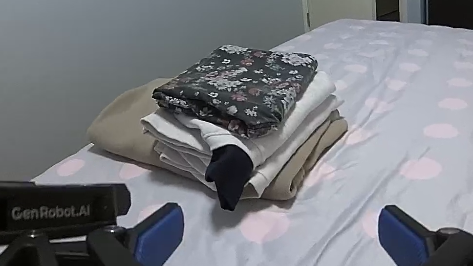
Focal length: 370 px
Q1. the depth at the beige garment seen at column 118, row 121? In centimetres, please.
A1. 73.7 cm.

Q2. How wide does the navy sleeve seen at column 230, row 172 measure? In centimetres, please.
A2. 5.6 cm.

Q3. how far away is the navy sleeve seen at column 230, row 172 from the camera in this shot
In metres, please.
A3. 0.487 m.

